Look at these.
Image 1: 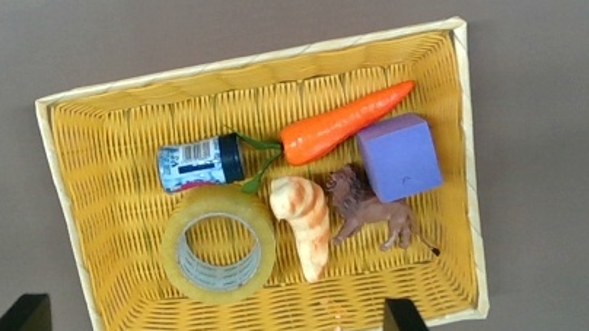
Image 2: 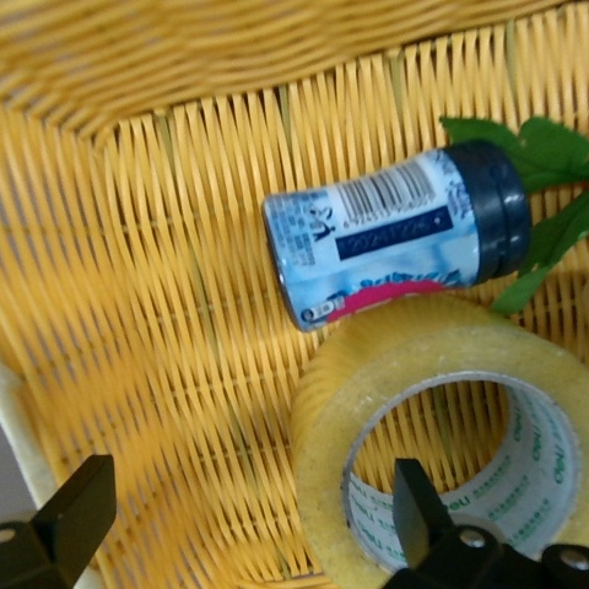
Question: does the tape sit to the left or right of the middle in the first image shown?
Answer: Left

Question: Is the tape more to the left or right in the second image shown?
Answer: Right

